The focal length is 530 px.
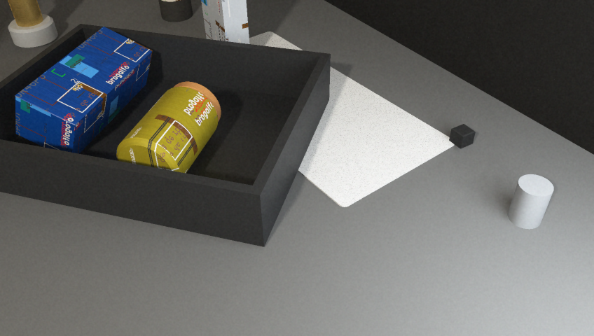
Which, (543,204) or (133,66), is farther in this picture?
(133,66)

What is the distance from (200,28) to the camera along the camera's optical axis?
0.985 metres

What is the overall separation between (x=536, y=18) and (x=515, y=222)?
1.773 feet

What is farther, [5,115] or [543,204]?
[5,115]

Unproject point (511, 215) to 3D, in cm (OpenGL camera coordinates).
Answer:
(23.8, -5.3, -58.8)

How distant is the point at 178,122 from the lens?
0.614 metres

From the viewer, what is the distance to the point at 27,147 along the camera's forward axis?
1.916ft

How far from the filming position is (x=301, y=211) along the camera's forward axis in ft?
1.999

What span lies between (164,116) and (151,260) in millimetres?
167

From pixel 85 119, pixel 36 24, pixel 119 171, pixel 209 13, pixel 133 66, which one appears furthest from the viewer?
pixel 36 24

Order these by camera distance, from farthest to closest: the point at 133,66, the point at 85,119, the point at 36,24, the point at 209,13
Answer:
the point at 36,24 → the point at 209,13 → the point at 133,66 → the point at 85,119

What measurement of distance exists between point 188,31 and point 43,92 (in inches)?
14.92

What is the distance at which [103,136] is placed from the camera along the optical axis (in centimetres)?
71.9

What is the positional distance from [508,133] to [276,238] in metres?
0.361

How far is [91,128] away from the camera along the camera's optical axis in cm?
69.0

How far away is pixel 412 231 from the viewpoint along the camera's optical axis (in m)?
0.583

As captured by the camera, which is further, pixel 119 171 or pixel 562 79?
pixel 562 79

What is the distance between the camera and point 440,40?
119.0 cm

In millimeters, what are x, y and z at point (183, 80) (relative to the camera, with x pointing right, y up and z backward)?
(-176, 137, -825)

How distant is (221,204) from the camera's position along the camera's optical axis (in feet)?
1.778

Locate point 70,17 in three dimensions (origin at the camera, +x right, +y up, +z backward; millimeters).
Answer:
(-440, 291, -1030)

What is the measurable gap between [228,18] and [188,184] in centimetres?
36.3

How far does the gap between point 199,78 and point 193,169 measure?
0.207 m
